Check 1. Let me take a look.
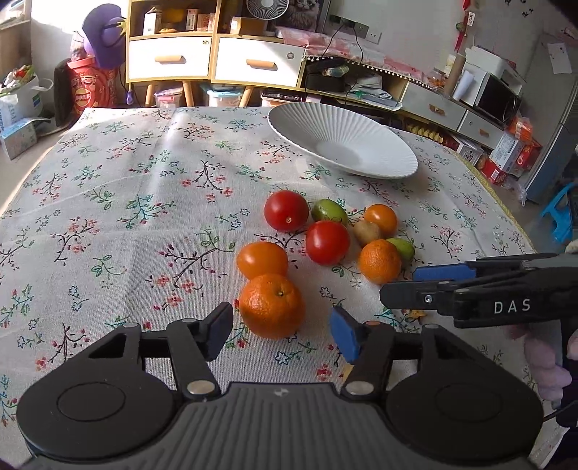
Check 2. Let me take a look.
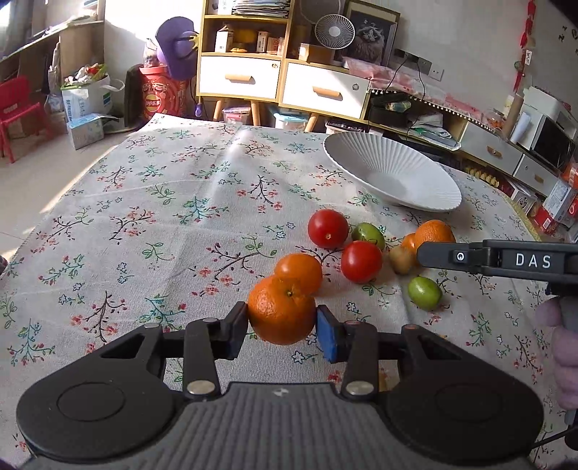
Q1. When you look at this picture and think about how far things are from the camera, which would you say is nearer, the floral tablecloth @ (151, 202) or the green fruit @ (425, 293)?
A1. the green fruit

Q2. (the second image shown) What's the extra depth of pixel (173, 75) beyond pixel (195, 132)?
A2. ~59.7 centimeters

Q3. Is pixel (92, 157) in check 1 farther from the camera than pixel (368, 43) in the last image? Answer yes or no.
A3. no

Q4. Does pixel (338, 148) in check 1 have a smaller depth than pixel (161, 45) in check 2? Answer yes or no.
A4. yes

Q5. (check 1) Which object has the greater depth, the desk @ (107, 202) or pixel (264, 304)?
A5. the desk @ (107, 202)

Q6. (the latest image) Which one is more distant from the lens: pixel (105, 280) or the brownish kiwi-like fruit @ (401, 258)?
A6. the brownish kiwi-like fruit @ (401, 258)

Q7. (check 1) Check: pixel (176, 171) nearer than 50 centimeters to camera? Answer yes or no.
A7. yes

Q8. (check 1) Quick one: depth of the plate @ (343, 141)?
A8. ~37.4 centimeters

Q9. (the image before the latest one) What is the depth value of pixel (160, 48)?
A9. ~78.6 centimeters

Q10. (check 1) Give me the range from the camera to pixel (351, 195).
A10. ~28.8 centimeters

